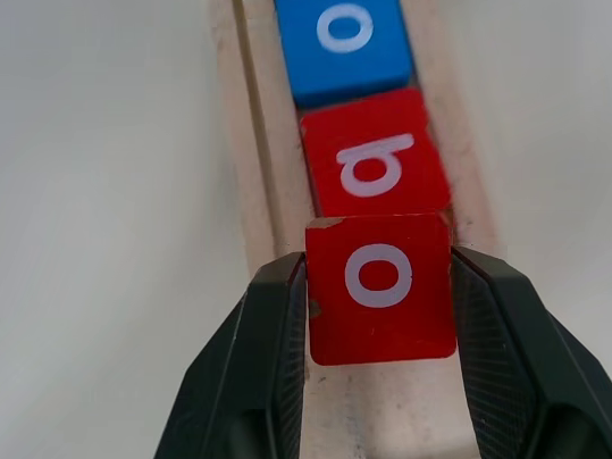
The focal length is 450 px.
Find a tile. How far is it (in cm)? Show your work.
Location: (341, 23)
Edge pixels: (284, 49), (404, 28)
Size in the image = √((404 − 284)² + (49 − 28)²) = 122 px
Physical size ≈ 3.2 cm
Depth = focal length × physical size / size in the image = 450 × 3.2 / 122 = 11.8 cm
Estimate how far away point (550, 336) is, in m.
0.065
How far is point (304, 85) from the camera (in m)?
0.117
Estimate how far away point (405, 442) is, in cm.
10.6
